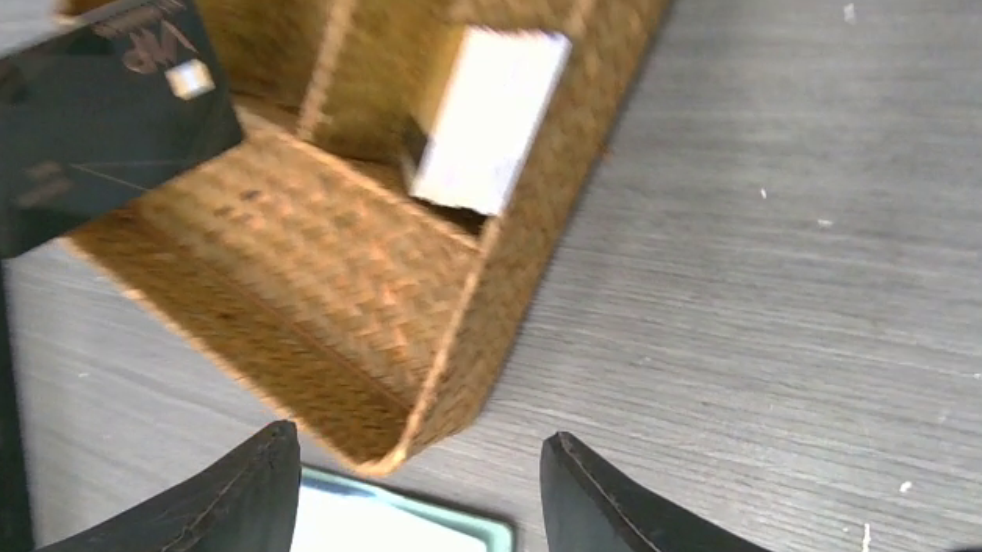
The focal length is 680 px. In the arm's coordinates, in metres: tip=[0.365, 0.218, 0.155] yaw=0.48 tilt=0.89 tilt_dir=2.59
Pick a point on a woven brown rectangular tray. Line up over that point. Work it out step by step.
Woven brown rectangular tray: pixel (347, 296)
Where the gripper would land: (615, 360)
Error right in the image ≈ -0.130 m
Error up in the image ≈ 0.020 m
Image right, in the arm's axes = (cos(yaw), sin(yaw)) = (cos(0.48), sin(0.48)) = (0.887, 0.462)
Image up, in the arm's axes = (-sin(yaw), cos(yaw)) = (-0.462, 0.887)
Move = error right × image right + error up × image up = -0.130 × (0.887, 0.462) + 0.020 × (-0.462, 0.887) = (-0.125, -0.042) m
Goal = tip + move = (0.365, 0.218) + (-0.125, -0.042) = (0.240, 0.176) m
Length of the move = √((-0.125)² + (-0.042)²) = 0.132 m
Lined up already (within 0.02 m)? 0.132 ≥ 0.02, so no
